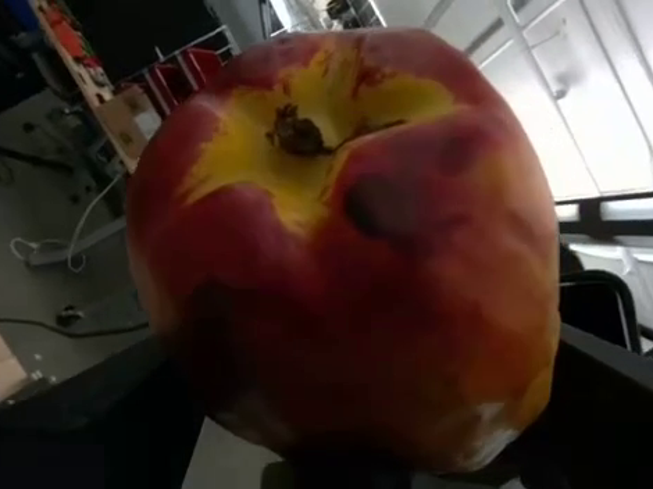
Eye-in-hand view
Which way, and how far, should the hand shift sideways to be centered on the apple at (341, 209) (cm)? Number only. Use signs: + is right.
-0.8
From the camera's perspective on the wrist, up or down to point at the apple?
up
